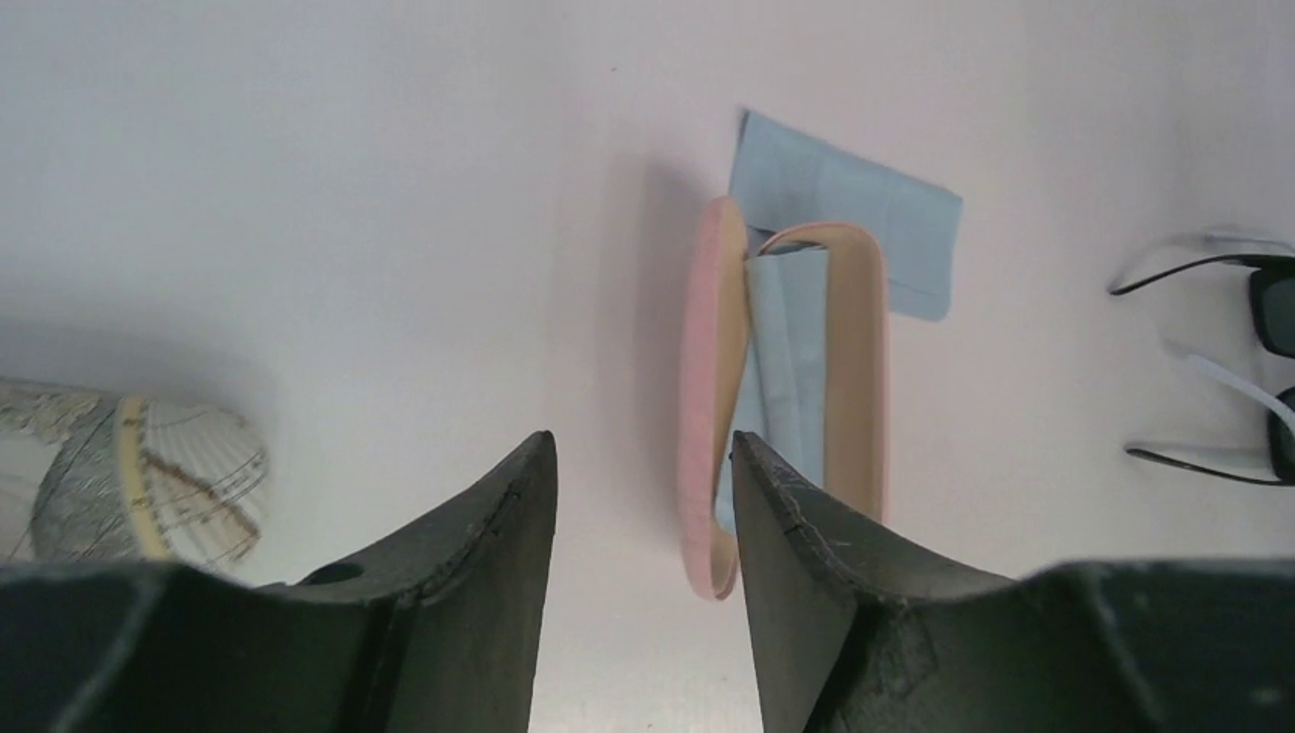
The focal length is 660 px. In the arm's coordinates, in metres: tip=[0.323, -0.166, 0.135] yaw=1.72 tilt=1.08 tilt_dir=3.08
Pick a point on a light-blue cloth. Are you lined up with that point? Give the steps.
Light-blue cloth: at (787, 367)
Going straight down, the gripper lands at: (535, 461)
Error right in the picture: about 0.105 m
Error up in the picture: about 0.041 m
Picture right, in the arm's axes = (cos(yaw), sin(yaw)) = (cos(1.72), sin(1.72)) = (-0.149, 0.989)
Picture up, in the arm's axes = (-sin(yaw), cos(yaw)) = (-0.989, -0.149)
Move = error right * picture right + error up * picture up = 0.105 * (-0.149, 0.989) + 0.041 * (-0.989, -0.149) = (-0.056, 0.098) m
Goal = tip + move = (0.323, -0.166) + (-0.056, 0.098) = (0.267, -0.068) m
Length of the move = sqrt((-0.056)^2 + 0.098^2) = 0.113 m
Lined up (within 0.02 m)? 0.113 >= 0.02, so no
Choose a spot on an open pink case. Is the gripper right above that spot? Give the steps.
Open pink case: at (706, 413)
Going straight down, the gripper lands at: (535, 461)
Error right in the picture: about 0.051 m
Error up in the picture: about 0.017 m
Picture right, in the arm's axes = (cos(yaw), sin(yaw)) = (cos(1.72), sin(1.72)) = (-0.149, 0.989)
Picture up, in the arm's axes = (-sin(yaw), cos(yaw)) = (-0.989, -0.149)
Move = error right * picture right + error up * picture up = 0.051 * (-0.149, 0.989) + 0.017 * (-0.989, -0.149) = (-0.024, 0.048) m
Goal = tip + move = (0.323, -0.166) + (-0.024, 0.048) = (0.299, -0.118) m
Length of the move = sqrt((-0.024)^2 + 0.048^2) = 0.054 m
Lined up (within 0.02 m)? 0.054 >= 0.02, so no
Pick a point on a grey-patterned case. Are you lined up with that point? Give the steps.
Grey-patterned case: at (138, 474)
Going straight down, the gripper lands at: (535, 461)
Error right in the picture: about -0.122 m
Error up in the picture: about -0.005 m
Picture right, in the arm's axes = (cos(yaw), sin(yaw)) = (cos(1.72), sin(1.72)) = (-0.149, 0.989)
Picture up, in the arm's axes = (-sin(yaw), cos(yaw)) = (-0.989, -0.149)
Move = error right * picture right + error up * picture up = -0.122 * (-0.149, 0.989) + (-0.005) * (-0.989, -0.149) = (0.023, -0.120) m
Goal = tip + move = (0.323, -0.166) + (0.023, -0.120) = (0.346, -0.286) m
Length of the move = sqrt(0.023^2 + (-0.120)^2) = 0.122 m
Lined up (within 0.02 m)? 0.122 >= 0.02, so no
